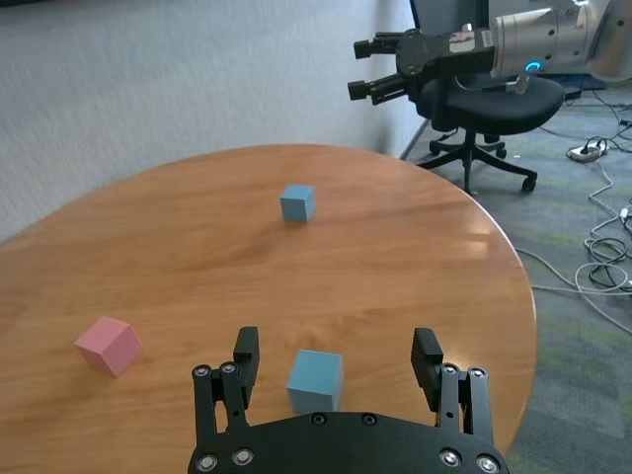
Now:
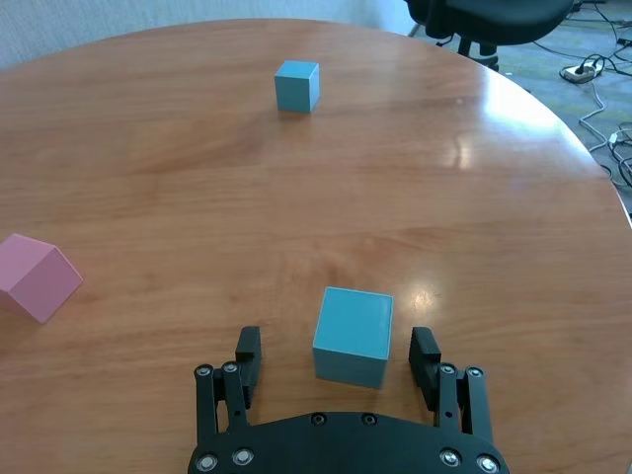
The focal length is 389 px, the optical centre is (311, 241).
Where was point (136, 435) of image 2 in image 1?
[175, 449]
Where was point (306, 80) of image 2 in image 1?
[302, 200]
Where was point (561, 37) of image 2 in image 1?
[565, 121]
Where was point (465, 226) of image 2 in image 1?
[410, 307]
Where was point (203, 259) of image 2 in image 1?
[224, 332]
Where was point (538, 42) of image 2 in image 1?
[543, 127]
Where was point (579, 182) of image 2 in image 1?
[500, 271]
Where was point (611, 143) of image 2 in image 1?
[623, 217]
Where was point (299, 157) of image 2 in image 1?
[296, 257]
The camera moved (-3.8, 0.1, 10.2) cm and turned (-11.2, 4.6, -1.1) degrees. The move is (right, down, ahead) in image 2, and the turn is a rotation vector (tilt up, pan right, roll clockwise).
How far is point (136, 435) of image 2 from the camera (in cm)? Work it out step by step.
Match in image 1: (175, 449)
Lens distortion: small
With the camera's turn undone = (175, 449) rotated by (11.2, -4.6, 1.1) degrees = (148, 361)
Shift in y = 361 - 435 = -74 px
Pixels from centre = 361 - 241 = 120 px
Depth = (focal length * move down - pixels from centre * move ahead) / shift = (389 * 0.1 - 120 * 10.2) / (-74) = (38.9 - 1224) / (-74) = -1185.1 / (-74) = 16.0 cm
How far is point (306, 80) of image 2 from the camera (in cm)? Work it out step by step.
Match in image 1: (302, 200)
Lens distortion: small
With the camera's turn undone = (302, 200) rotated by (11.2, -4.6, 1.1) degrees = (271, 120)
Shift in y = 120 - 80 = 40 px
Pixels from centre = 120 - 241 = -121 px
Depth = (focal length * move down - pixels from centre * move ahead) / shift = (389 * 0.1 - (-121) * 10.2) / 40 = (38.9 - (-1234.2)) / 40 = 1273.1 / 40 = 31.8 cm
